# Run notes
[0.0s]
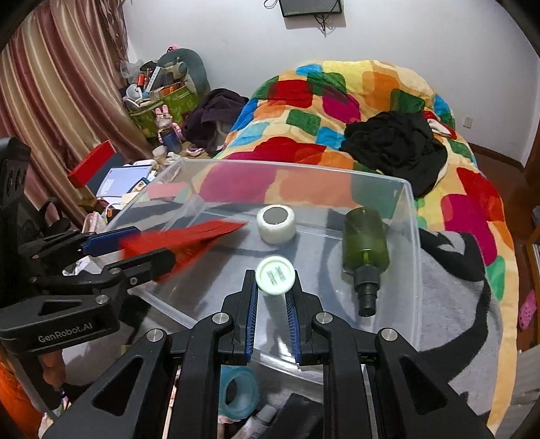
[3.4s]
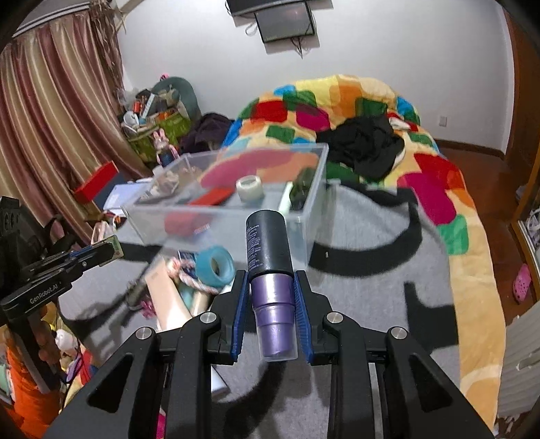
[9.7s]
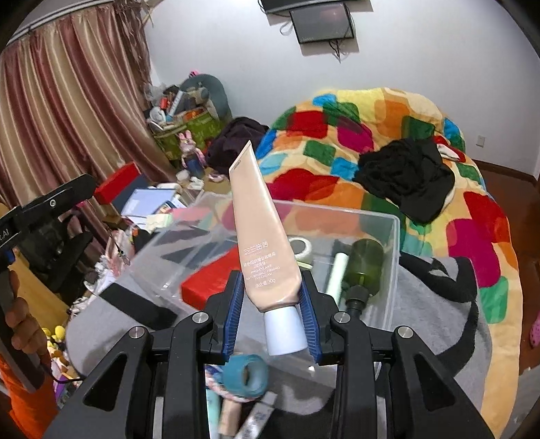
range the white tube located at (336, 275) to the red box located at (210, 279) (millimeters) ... 139
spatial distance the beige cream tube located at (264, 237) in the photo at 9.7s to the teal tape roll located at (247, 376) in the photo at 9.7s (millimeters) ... 116
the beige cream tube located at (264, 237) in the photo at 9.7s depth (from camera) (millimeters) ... 122
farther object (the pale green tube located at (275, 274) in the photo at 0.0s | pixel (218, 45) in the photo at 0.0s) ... pixel (218, 45) in the photo at 0.0s
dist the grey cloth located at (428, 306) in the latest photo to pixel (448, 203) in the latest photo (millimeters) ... 387
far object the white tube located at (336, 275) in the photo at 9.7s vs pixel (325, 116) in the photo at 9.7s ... pixel (325, 116) in the photo at 9.7s
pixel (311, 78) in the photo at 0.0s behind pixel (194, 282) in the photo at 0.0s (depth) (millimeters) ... 427
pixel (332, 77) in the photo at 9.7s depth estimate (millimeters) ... 1257
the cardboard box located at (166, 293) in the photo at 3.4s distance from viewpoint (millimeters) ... 173
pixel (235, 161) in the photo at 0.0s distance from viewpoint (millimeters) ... 214
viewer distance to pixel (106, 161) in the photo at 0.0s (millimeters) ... 829
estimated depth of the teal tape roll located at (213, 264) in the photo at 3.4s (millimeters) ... 194
